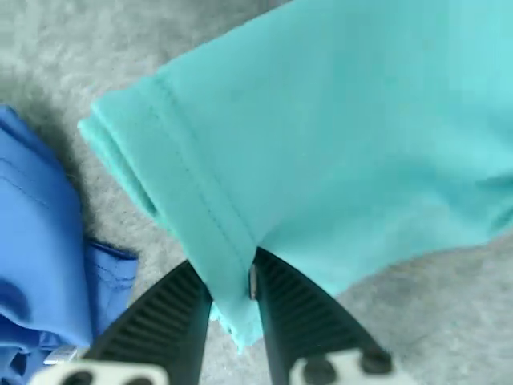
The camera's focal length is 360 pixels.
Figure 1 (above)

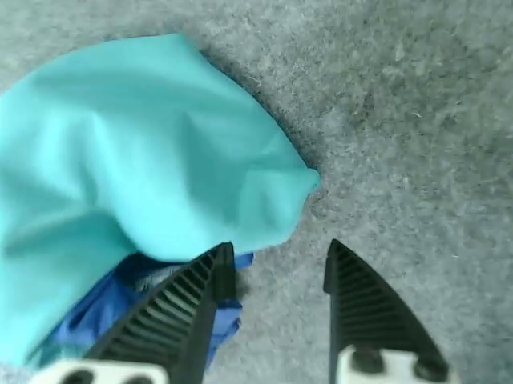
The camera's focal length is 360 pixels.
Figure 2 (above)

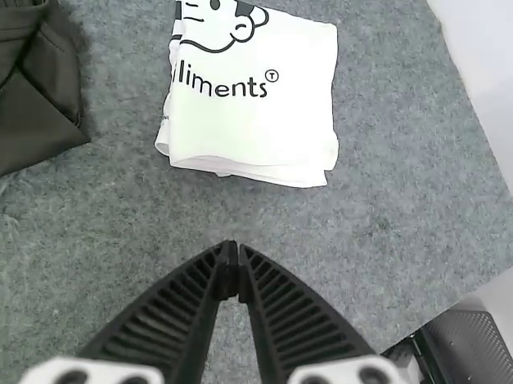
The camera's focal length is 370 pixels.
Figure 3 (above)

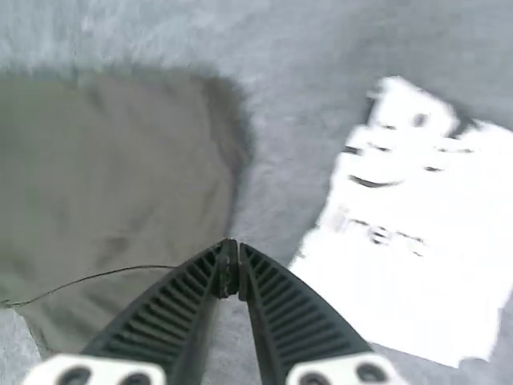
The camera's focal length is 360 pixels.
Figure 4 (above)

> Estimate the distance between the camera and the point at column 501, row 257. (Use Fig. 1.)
21.2 cm
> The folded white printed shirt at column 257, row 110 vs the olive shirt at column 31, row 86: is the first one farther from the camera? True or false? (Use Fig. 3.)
True
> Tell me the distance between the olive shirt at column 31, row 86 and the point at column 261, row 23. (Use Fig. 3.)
19.5 cm
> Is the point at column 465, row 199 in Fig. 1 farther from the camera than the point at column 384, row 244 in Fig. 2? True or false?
False
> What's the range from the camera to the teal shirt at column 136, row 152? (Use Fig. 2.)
15.6 cm
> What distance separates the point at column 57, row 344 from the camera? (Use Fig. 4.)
26.4 cm
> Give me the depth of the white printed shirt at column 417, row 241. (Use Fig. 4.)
24.7 cm
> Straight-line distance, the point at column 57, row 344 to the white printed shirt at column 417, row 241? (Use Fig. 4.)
26.7 cm
